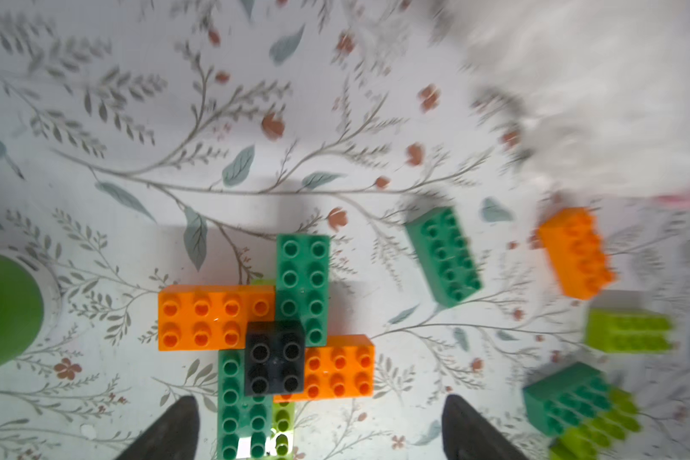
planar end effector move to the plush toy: Right by 12.1 cm, up by 9.4 cm.
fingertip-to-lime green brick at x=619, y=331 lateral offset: Right by 23.9 cm.
